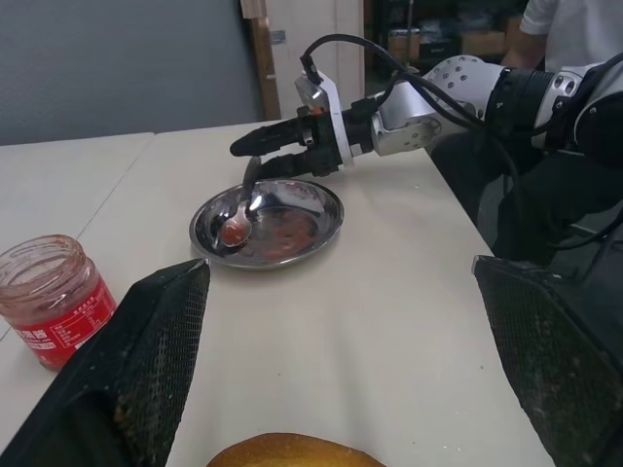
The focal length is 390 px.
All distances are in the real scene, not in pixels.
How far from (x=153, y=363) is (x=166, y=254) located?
305mm

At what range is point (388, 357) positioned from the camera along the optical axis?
0.244 meters

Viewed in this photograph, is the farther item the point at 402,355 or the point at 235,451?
the point at 402,355

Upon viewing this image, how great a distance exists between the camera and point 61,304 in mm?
227

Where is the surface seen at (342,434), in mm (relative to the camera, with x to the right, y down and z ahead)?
(17, 107, 207)

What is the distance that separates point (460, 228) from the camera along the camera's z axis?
0.343 metres

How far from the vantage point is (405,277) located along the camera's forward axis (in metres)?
0.301

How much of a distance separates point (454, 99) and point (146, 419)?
0.332 meters

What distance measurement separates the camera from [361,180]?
1.396 ft

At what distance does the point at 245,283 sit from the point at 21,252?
14.9 cm

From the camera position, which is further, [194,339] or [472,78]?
[472,78]

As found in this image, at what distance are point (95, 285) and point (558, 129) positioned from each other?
0.357m

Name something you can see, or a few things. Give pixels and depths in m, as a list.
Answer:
- slim silver spoon (237,220): 0.370 m

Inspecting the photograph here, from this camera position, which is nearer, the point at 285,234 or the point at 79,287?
the point at 79,287

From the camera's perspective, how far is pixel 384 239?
0.341 metres

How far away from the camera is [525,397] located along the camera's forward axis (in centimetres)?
7.8

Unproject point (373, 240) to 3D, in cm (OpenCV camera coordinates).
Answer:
(5.5, 0.4, 34.1)

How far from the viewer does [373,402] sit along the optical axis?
0.724ft
